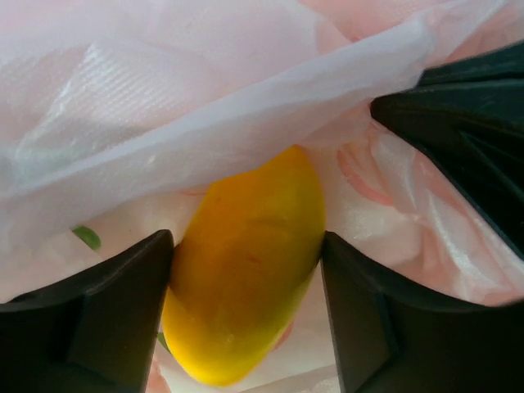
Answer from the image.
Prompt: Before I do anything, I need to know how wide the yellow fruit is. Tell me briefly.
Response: It measures about 2.1 inches.

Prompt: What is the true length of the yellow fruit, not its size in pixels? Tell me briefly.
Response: About 4.1 inches.

